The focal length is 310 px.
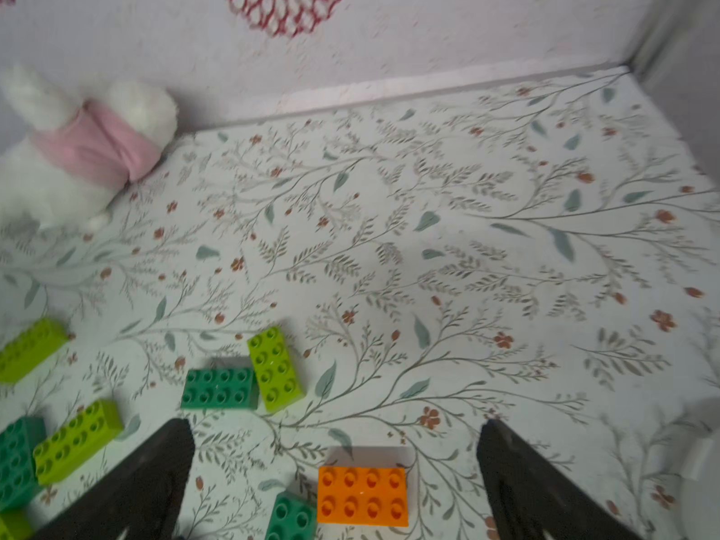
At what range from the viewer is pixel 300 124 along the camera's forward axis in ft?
1.49

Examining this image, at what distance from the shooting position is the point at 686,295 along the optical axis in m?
0.29

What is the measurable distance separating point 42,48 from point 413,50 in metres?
0.54

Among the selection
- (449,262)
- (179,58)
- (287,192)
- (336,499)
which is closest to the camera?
(336,499)

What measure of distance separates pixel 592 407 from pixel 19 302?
2.040 feet

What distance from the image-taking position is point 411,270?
12.84 inches

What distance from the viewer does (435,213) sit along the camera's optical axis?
14.01 inches

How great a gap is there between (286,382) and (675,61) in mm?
613

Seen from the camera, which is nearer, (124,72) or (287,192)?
(287,192)

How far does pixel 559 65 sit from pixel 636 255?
322 millimetres

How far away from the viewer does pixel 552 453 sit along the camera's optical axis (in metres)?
0.24

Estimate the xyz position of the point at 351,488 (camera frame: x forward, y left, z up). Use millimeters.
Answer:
(224, 8, -149)

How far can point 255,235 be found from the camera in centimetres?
36.6

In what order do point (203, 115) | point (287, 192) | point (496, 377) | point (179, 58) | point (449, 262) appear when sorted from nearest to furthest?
point (496, 377) → point (449, 262) → point (287, 192) → point (179, 58) → point (203, 115)

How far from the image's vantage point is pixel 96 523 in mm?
57

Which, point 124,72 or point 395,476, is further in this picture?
point 124,72

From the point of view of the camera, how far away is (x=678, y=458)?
23.7cm

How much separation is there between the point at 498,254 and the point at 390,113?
0.25 m

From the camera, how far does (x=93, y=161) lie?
351 millimetres

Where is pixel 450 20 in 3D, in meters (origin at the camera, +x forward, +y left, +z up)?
(0.426, -0.123, 0.321)

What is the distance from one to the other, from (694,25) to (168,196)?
70.8 centimetres

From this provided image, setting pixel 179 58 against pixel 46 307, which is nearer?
pixel 46 307

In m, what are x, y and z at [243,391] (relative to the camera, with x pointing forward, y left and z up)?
(0.264, 0.104, -0.100)
